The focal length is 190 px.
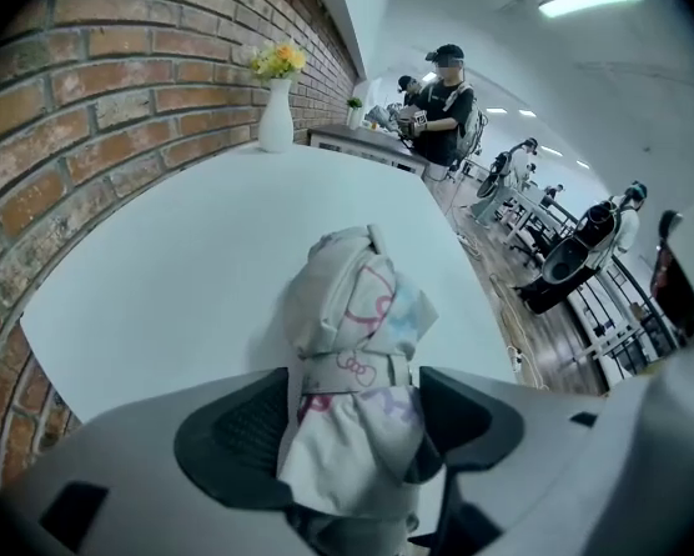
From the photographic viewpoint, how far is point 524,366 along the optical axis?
1.095m

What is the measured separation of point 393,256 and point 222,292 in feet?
0.651

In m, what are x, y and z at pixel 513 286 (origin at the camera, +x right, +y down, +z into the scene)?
(2.018, 0.106, 1.826)

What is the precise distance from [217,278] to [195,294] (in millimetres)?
26

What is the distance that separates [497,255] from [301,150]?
2.906m

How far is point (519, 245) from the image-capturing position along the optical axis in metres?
2.803

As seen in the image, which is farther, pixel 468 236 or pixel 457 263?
pixel 468 236

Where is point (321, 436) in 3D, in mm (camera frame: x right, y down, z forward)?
(-11, 63, 62)

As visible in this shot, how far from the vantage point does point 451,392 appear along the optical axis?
0.194 feet

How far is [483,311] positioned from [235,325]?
27.3 centimetres

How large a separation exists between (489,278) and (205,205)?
2409 mm

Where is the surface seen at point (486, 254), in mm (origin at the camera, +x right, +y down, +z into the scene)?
(1891, -328, 2197)

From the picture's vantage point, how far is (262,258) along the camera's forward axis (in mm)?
195

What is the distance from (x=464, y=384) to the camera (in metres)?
0.060

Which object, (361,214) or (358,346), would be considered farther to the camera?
(361,214)

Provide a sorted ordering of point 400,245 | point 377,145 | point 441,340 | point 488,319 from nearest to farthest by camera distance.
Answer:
point 441,340 → point 488,319 → point 400,245 → point 377,145

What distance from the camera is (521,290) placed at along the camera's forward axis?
1.798 meters

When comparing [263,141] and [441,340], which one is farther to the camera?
[263,141]

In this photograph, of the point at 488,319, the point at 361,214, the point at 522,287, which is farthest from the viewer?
the point at 522,287

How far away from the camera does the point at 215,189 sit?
11.11 inches

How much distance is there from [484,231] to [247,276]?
3689 mm

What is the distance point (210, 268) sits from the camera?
171 millimetres

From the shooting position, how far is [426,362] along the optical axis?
0.148 meters
